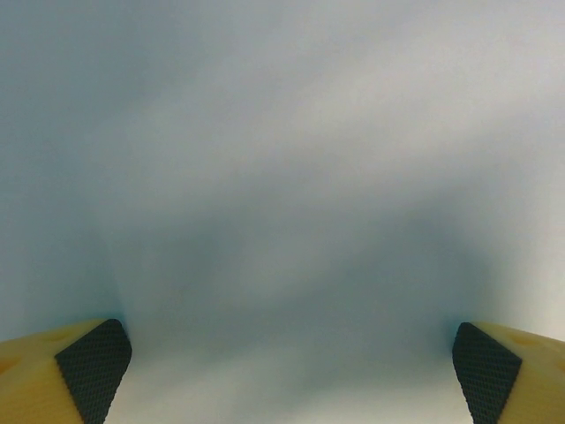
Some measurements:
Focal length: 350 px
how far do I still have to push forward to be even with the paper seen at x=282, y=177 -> Around 1.6 cm to go.
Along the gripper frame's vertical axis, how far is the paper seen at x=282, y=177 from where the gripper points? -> Move 4.0 cm up.
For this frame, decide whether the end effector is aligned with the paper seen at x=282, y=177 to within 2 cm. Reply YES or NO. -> NO
